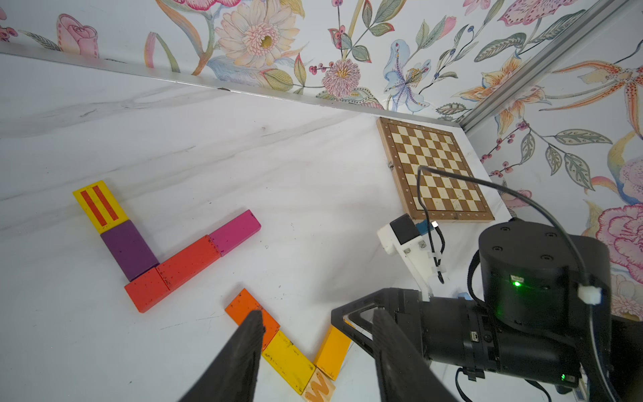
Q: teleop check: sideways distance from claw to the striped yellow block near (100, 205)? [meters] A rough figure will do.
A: Left by 0.24 m
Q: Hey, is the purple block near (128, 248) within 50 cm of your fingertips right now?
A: Yes
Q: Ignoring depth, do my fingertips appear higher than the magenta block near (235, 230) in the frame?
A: No
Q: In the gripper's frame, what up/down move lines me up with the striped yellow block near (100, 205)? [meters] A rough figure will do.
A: Down by 0.03 m
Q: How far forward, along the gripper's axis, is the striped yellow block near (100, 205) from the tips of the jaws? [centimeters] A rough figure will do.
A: 16 cm
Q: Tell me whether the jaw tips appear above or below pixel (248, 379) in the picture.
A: Above
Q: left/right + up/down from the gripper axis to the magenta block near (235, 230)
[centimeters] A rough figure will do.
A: Left by 11 cm, down by 8 cm
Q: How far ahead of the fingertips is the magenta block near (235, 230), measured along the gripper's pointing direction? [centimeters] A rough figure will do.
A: 18 cm
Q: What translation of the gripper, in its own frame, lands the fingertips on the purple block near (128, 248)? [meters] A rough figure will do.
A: Left by 0.21 m, down by 0.07 m, forward by 0.13 m
